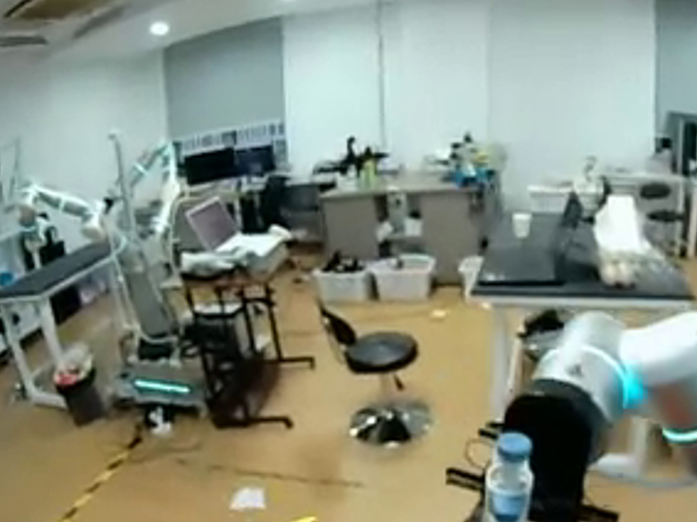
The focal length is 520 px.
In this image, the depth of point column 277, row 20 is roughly 17.4 ft.
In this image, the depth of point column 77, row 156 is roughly 15.9 ft.
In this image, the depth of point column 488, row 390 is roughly 7.8 ft.
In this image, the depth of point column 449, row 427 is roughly 7.0 ft.
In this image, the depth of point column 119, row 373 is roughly 9.3 ft.
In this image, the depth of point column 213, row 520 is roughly 5.8 ft.
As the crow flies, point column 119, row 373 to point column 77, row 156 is 9.9 ft.
